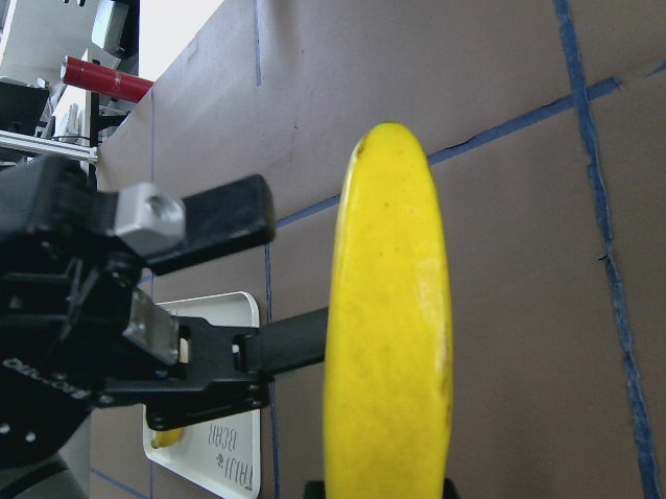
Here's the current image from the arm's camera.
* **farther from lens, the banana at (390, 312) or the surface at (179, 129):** the surface at (179, 129)
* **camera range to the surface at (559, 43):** 13.6 inches
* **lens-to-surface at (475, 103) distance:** 15.6 inches
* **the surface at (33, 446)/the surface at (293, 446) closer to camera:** the surface at (33, 446)
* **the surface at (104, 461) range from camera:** 41.3 inches
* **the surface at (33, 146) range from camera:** 46.6 inches
